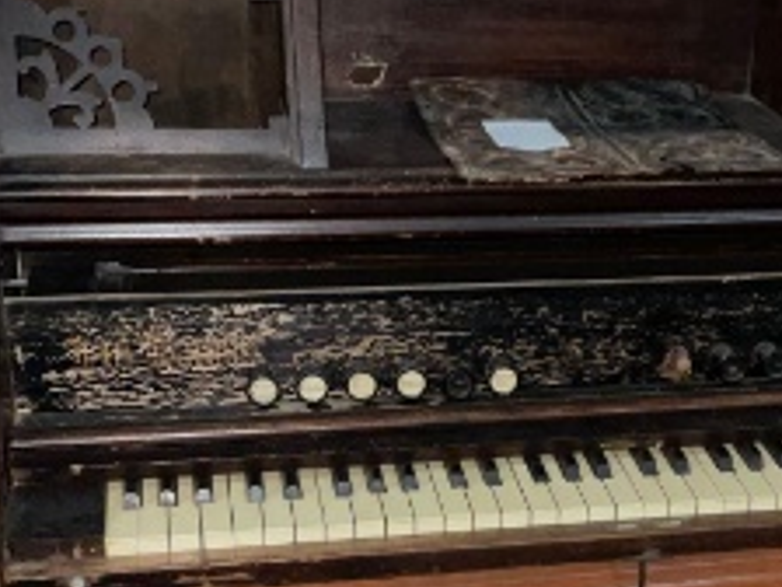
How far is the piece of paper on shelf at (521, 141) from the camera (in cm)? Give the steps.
Endpoints: (489, 138), (567, 138)
Physical span ~ 9.4 cm
Span in the image = 567 - 489 = 78 px
Focal length ~ 1570 px
Depth = focal length * physical span / span in the image = 1570 * 9.4 / 78 = 189.2 cm
